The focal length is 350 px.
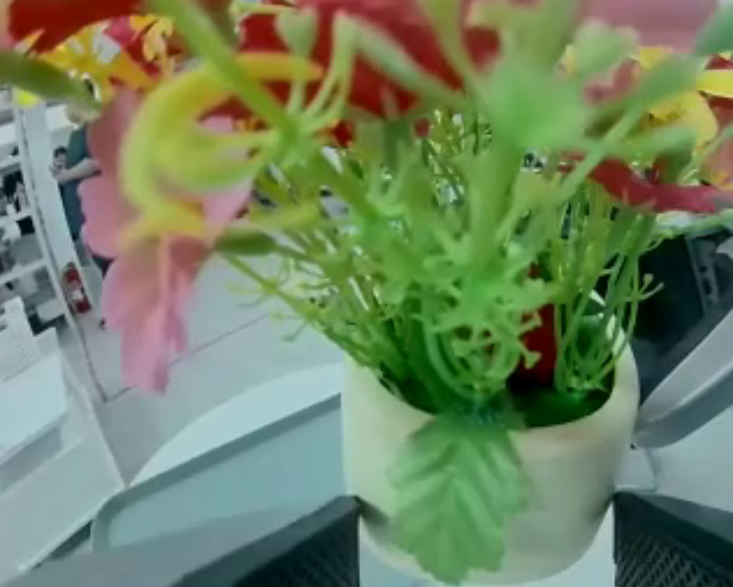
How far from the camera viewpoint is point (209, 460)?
1.224 ft

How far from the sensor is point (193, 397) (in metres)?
1.71

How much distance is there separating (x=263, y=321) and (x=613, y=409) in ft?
7.95

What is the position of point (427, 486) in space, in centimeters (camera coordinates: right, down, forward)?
(1.1, 4.0, 6.6)

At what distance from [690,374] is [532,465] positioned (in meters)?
0.07

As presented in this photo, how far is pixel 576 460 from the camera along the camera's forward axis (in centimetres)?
6.1

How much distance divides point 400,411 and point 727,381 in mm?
106

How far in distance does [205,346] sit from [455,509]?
236.0 centimetres

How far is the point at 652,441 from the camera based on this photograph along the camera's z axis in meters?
0.08

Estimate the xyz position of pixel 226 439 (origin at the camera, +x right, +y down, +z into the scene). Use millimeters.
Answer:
(-168, 161, 398)

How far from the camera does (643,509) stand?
2.16 inches

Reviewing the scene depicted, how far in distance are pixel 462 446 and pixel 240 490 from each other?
1.149 feet

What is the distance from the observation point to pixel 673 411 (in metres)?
0.07

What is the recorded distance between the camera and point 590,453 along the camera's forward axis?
0.202ft

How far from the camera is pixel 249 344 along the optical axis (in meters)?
2.11

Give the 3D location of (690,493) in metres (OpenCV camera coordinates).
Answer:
(0.971, 0.642, 0.675)

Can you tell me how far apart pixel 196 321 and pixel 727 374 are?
9.219 ft

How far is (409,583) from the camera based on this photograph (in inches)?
8.42
